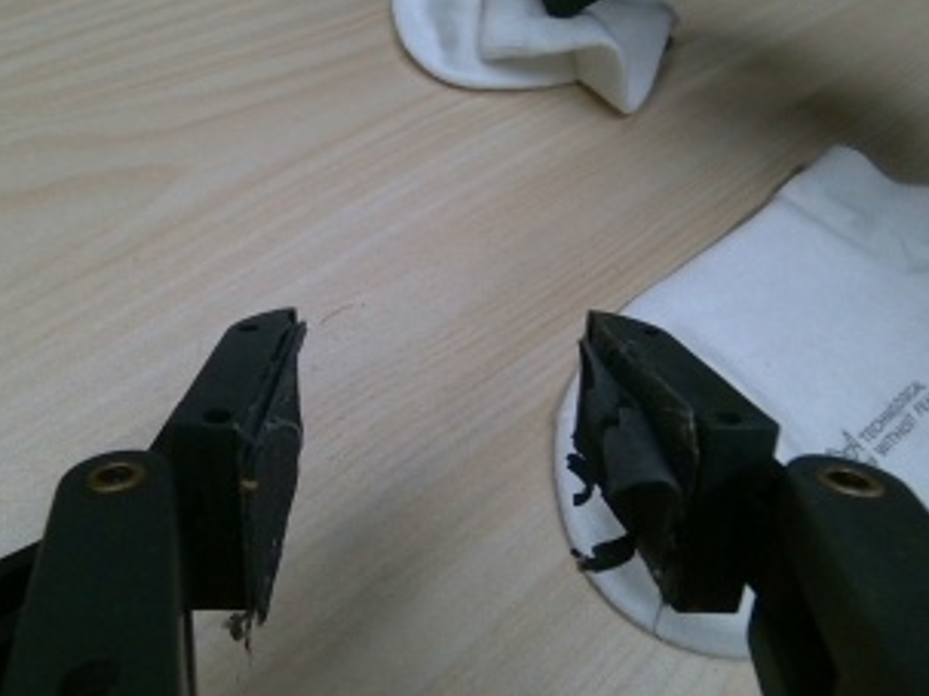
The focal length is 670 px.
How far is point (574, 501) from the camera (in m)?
0.140
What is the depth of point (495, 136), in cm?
20.2
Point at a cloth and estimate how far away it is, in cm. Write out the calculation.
Position in the image: (482, 38)
Opposite edges: (393, 10), (660, 51)
Span in pixels = √((660 - 393)² + (51 - 10)²) = 270 px
Physical span ≈ 8.8 cm
Distance = focal length · physical span / span in pixels = 670 · 8.8 / 270 = 21.8 cm
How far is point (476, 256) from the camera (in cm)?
17.4
